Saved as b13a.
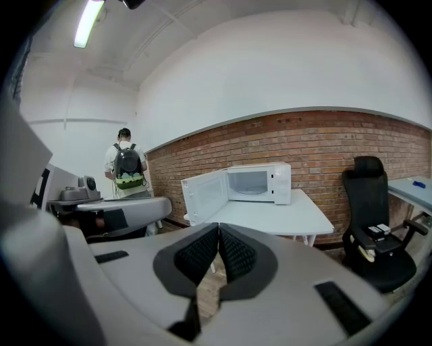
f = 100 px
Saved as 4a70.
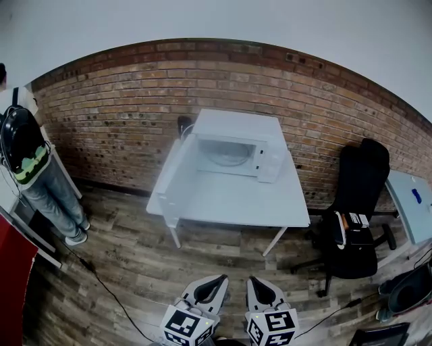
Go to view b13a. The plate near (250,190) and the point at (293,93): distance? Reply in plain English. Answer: approx 0.898 m
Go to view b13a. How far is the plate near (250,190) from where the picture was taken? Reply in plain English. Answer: 0.818 m from the camera.
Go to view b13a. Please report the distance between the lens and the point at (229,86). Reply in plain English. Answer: It's roughly 0.827 m from the lens.
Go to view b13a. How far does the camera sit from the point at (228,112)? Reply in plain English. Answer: Somewhere near 0.883 m.
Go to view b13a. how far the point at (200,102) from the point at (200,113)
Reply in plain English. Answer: Estimated: 0.131 m.
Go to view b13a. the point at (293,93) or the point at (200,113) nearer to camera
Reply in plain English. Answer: The closer one is the point at (293,93).
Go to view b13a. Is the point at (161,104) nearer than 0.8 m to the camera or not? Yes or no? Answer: No
